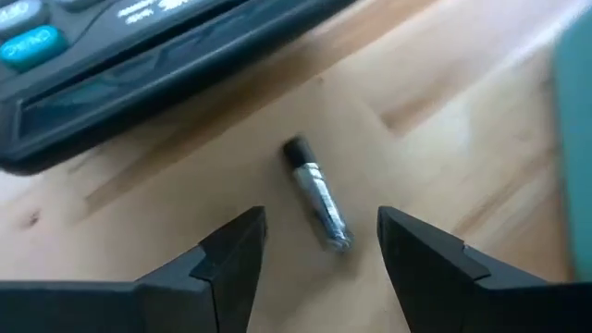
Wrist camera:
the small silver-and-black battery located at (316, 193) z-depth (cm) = 11
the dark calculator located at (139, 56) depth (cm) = 9
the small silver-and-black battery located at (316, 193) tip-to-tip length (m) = 0.05
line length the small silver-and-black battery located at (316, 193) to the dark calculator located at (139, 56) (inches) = 3
